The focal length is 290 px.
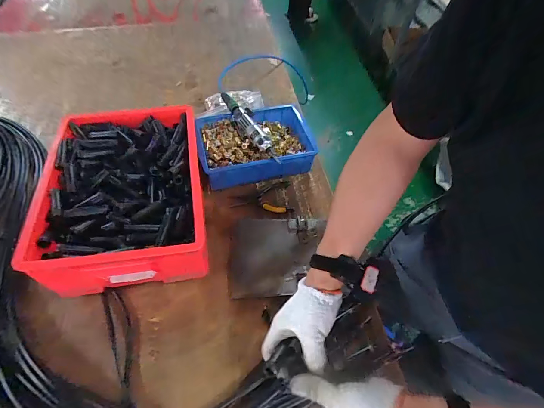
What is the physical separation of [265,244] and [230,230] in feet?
0.29

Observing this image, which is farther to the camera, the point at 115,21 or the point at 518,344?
the point at 115,21

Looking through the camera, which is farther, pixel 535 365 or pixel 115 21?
pixel 115 21

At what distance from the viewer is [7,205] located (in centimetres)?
67.5

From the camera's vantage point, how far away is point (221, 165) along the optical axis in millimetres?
717

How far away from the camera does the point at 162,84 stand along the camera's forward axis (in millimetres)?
1117

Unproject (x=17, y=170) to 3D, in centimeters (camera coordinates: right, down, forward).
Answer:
(-63.7, -8.4, 71.4)

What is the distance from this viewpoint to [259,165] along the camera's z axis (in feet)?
2.36

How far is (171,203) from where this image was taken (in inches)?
24.37

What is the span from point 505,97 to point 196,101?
2.883 feet

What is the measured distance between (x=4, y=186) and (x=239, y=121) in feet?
1.94

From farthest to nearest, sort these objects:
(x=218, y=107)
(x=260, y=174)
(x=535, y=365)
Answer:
(x=218, y=107) > (x=260, y=174) > (x=535, y=365)

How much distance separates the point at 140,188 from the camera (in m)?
0.62

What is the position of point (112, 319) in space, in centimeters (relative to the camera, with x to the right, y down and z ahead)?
(-30.8, 22.2, 56.0)

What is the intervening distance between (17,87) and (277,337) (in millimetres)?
1223

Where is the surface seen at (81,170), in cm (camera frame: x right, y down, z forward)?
(-39.9, -7.1, 60.2)

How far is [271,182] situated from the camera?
2.618 feet

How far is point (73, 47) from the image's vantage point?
43.21 inches

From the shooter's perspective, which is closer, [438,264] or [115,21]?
[438,264]

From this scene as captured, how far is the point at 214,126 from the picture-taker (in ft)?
2.60

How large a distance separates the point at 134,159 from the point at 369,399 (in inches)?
24.28

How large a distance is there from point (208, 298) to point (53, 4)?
5.538ft

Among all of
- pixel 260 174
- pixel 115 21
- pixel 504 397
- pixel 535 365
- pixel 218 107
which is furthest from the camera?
pixel 115 21
